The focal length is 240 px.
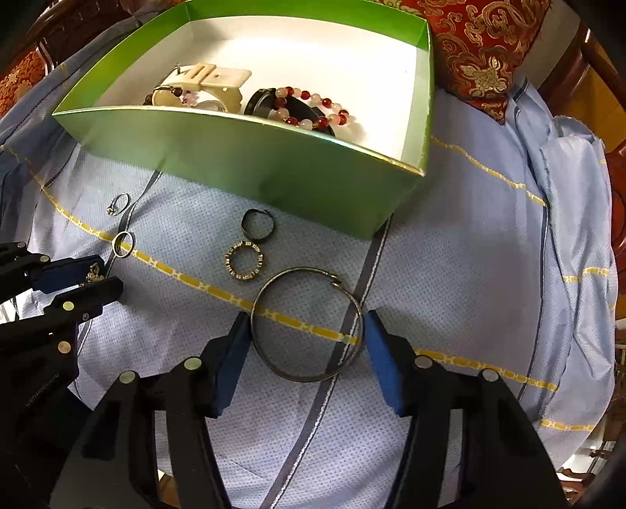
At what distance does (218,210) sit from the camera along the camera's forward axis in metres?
0.142

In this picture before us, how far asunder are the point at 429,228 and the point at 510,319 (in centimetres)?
9.4

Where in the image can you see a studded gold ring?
(245, 261)

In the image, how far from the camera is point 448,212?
145 mm

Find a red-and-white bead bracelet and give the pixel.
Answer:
(313, 108)

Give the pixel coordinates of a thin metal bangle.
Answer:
(307, 323)

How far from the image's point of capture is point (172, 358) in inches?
4.53

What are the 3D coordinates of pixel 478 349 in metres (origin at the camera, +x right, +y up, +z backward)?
(0.110, -0.061, -0.119)

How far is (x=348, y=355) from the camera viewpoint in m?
0.122

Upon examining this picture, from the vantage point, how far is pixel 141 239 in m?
0.135

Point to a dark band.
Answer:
[261, 101]

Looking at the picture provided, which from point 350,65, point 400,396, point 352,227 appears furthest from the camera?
point 350,65

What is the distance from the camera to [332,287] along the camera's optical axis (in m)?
0.132

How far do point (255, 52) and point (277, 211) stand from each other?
0.664 ft

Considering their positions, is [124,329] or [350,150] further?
[124,329]

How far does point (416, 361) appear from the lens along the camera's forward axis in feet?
0.246

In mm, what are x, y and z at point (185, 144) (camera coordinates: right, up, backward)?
(-62, 55, -100)

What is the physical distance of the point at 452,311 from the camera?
127 mm

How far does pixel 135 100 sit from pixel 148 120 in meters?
0.169

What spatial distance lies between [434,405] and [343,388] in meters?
0.071

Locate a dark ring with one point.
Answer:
[257, 224]
